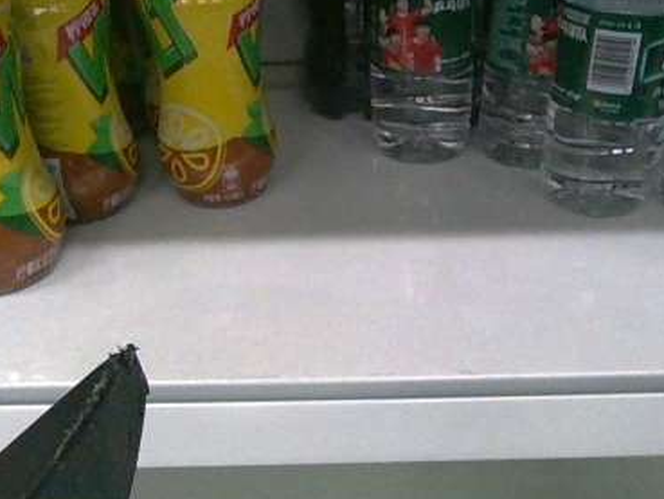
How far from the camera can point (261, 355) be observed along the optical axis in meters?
0.313

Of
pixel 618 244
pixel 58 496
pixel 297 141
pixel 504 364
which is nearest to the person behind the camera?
pixel 58 496

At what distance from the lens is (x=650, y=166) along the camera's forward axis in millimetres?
384

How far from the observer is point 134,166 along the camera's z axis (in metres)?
0.409

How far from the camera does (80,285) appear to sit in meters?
0.358

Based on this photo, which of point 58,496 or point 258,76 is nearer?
point 58,496

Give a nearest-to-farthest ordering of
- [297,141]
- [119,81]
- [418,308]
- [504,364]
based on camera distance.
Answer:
1. [504,364]
2. [418,308]
3. [119,81]
4. [297,141]

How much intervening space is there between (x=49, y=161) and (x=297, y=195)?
13.7 centimetres

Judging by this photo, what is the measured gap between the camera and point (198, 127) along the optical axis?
0.384 meters

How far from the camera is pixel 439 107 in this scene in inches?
17.29

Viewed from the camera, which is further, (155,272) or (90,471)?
(155,272)

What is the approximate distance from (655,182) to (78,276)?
0.316m

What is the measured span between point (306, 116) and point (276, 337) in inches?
9.66

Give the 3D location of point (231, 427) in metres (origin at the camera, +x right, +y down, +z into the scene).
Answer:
(-0.040, 0.072, 0.296)

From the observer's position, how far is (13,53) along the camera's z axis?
0.315m

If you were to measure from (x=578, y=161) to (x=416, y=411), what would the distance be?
0.577ft

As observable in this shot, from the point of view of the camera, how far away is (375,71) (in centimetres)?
44.3

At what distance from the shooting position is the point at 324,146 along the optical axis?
48.6cm

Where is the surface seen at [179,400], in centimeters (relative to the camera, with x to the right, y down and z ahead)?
(-6.3, 6.3, 30.4)

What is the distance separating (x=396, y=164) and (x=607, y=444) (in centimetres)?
22.4

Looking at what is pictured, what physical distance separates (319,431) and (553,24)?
0.255m

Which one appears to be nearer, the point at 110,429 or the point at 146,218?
the point at 110,429

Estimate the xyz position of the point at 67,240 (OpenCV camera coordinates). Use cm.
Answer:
(-14.0, -0.5, 39.0)
